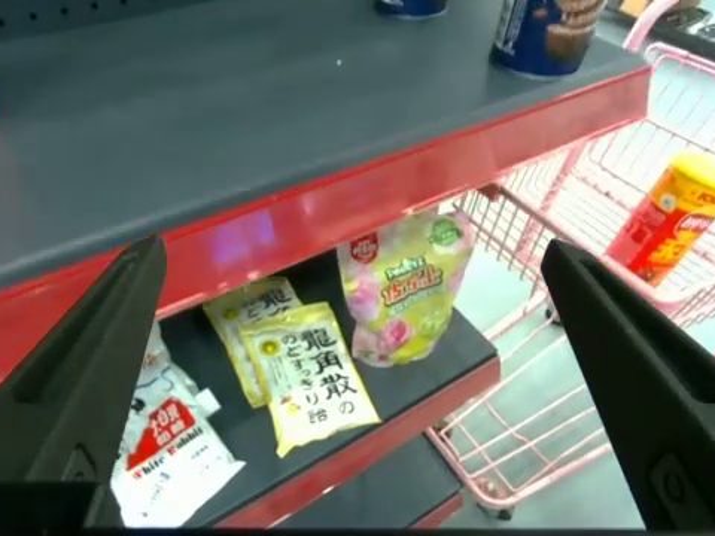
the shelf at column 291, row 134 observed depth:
0.30 m
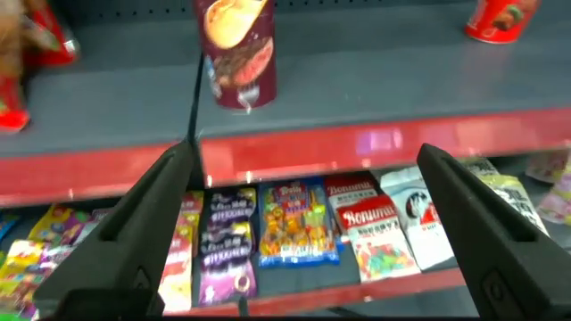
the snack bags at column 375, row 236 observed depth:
0.61 m
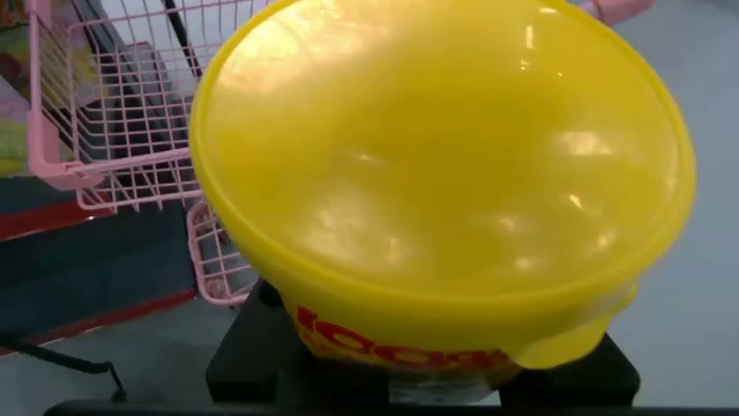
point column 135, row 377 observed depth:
0.92 m
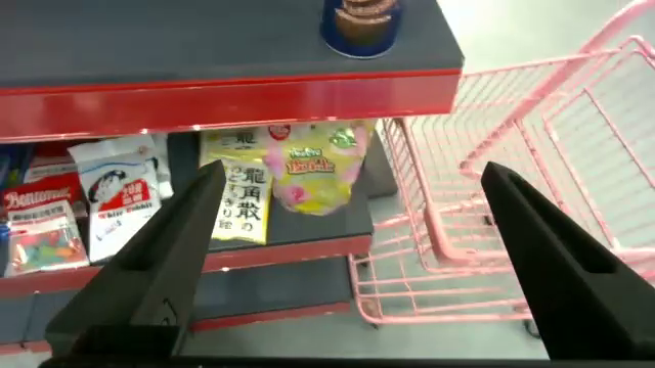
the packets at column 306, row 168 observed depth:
0.57 m
